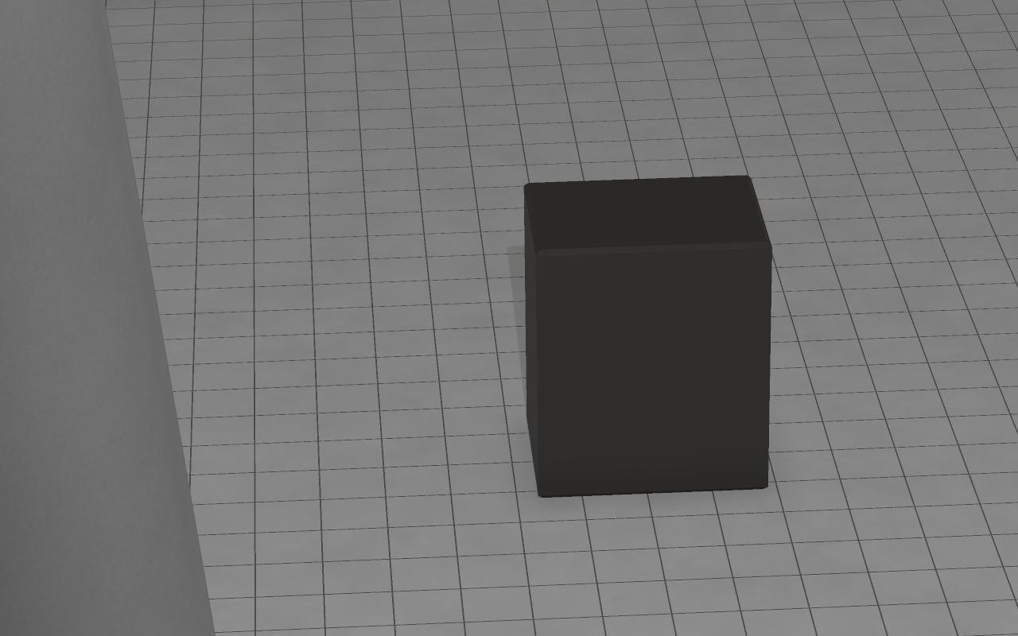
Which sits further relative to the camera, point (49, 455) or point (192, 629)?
point (192, 629)

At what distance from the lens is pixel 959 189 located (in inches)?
150.81

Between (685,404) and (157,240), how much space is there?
73.1cm

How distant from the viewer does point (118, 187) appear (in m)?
0.584

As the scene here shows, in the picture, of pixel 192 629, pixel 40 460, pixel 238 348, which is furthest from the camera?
pixel 238 348

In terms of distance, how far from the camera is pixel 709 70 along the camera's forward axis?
4.132 metres

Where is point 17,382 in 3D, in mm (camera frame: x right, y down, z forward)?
(-73, 10, 576)

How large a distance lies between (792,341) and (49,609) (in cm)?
294.2

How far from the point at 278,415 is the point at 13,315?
9.276 feet

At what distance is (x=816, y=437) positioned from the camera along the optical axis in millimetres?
3342

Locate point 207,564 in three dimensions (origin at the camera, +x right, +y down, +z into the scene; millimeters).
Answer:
(-244, 199, 3150)

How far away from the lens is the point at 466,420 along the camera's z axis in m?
3.380

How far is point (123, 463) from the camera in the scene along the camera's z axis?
596 millimetres

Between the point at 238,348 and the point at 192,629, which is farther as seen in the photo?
the point at 238,348

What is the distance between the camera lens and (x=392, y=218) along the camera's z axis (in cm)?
378.4

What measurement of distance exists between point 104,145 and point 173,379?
2894 millimetres

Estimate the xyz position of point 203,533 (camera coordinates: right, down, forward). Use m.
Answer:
(-0.250, 0.177, 3.197)

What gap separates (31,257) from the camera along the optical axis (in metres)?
0.570

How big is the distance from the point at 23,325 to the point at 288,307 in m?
3.029

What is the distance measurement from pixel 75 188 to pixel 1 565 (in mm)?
59

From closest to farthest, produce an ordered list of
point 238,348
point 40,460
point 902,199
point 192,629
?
point 40,460, point 192,629, point 238,348, point 902,199

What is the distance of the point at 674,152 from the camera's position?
3927 millimetres
